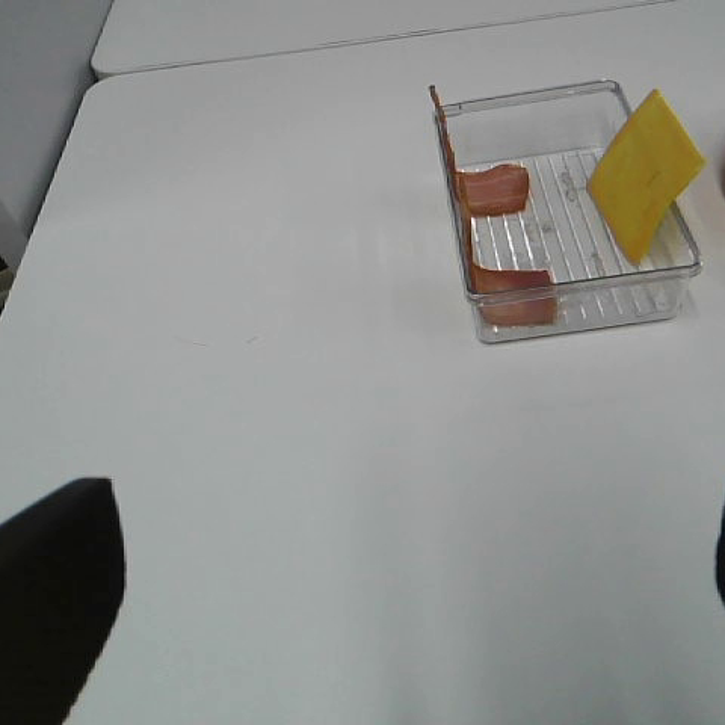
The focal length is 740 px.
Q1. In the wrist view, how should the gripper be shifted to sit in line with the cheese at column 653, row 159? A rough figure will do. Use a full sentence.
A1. The in-plane displacement between the gripper axis and the cheese at column 653, row 159 amounts to 0.15m right and 0.01m up.

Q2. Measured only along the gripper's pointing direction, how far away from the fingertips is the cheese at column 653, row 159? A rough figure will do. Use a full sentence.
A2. The gripper's remaining advance to be level with the cheese at column 653, row 159 is 0.37m.

